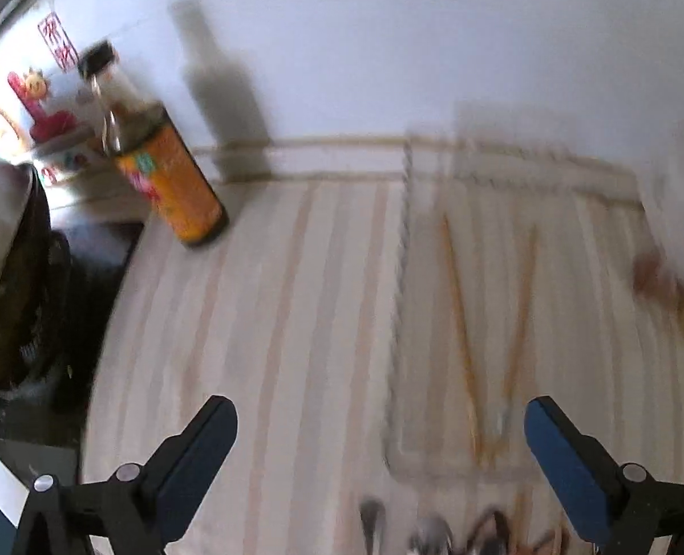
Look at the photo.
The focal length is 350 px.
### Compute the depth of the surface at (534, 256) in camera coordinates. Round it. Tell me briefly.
Roughly 31cm from the viewpoint.

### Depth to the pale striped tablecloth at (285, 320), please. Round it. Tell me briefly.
Roughly 31cm.

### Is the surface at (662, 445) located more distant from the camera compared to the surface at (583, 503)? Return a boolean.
true

